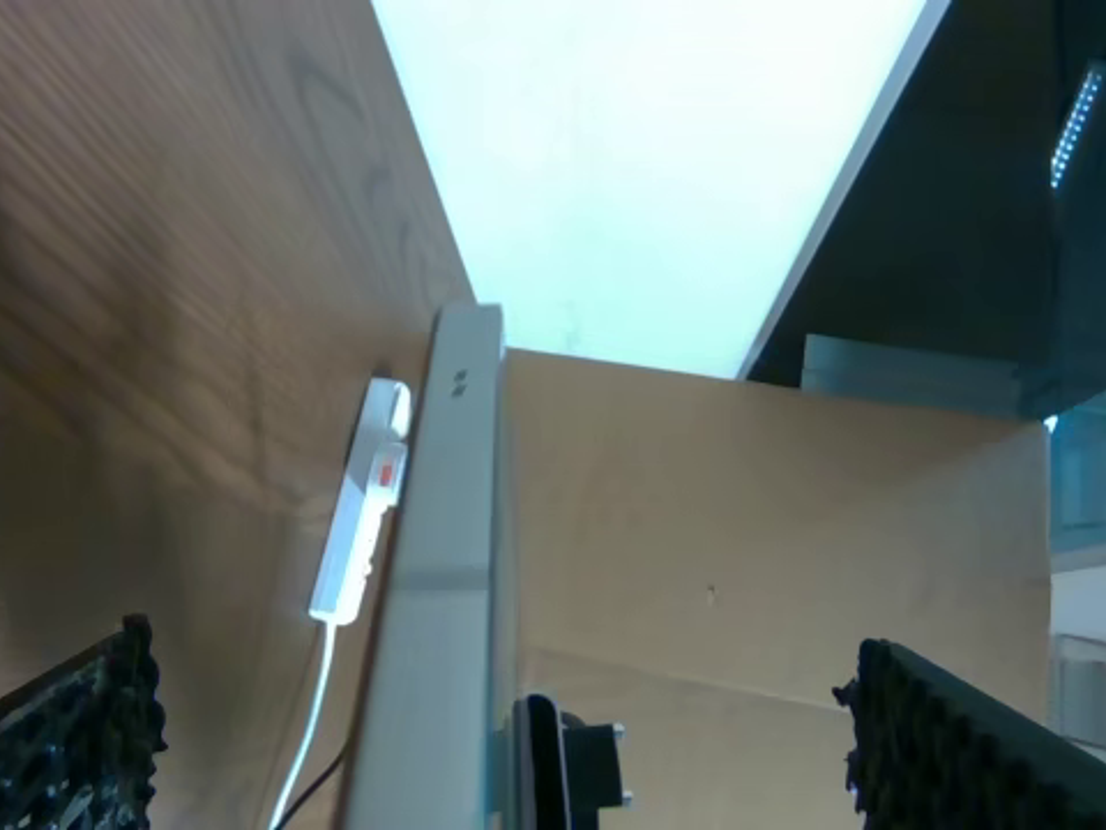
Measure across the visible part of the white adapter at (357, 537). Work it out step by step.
Actual size ≈ 20.5 cm
Endpoints: (335, 624), (397, 381)
Apparent size = √((397 - 335)² + (624 - 381)²) = 251 px
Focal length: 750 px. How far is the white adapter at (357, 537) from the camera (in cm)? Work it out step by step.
Distance from the camera = focal length × actual size / apparent size = 750 × 20.5 / 251 = 61.3 cm
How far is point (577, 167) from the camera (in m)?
0.656
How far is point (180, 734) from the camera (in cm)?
43.5
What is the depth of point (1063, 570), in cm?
180.5
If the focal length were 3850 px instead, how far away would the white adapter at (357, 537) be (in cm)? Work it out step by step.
Distance from the camera = focal length × actual size / apparent size = 3850 × 20.5 / 251 = 314.4 cm
